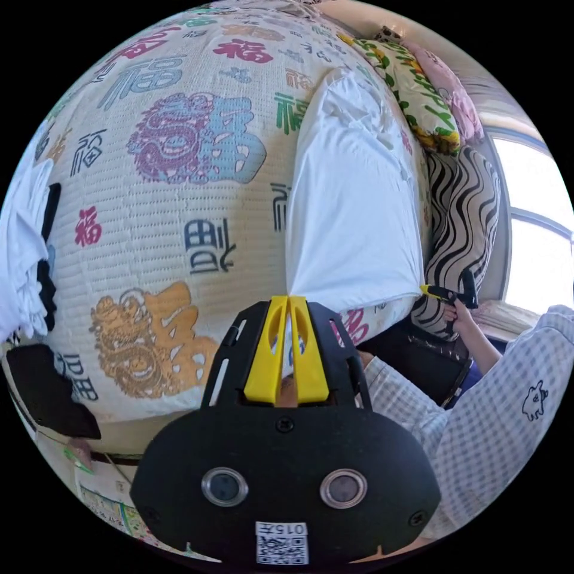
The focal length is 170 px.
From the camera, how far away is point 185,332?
20.2 cm

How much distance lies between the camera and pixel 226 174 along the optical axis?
0.589 feet

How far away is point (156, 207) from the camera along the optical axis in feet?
0.48

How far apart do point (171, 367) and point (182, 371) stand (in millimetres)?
17

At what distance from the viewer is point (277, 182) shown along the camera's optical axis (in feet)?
0.72

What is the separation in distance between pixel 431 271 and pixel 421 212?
276mm

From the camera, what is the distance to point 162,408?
0.622 ft

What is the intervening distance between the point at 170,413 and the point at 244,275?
0.28 m

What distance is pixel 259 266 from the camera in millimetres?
238

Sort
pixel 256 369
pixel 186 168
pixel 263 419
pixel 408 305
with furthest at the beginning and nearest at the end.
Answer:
pixel 408 305 > pixel 186 168 > pixel 256 369 > pixel 263 419

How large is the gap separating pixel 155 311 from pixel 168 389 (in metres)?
0.13

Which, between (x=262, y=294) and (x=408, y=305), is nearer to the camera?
(x=262, y=294)

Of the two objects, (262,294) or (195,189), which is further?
(262,294)

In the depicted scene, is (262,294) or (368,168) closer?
(262,294)

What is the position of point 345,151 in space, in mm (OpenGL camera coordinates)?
(118, 294, -265)

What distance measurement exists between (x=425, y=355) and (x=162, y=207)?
99.5 cm

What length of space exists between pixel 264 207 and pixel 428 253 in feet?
3.04

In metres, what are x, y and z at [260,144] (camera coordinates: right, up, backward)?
(-0.042, 0.219, -0.190)

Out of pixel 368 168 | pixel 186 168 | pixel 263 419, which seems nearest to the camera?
pixel 263 419

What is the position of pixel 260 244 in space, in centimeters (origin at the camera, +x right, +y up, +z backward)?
(-4.1, 6.7, -23.0)

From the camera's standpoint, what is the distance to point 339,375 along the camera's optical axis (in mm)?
67

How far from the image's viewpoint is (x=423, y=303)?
0.64m

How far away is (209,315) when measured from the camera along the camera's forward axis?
0.22 m
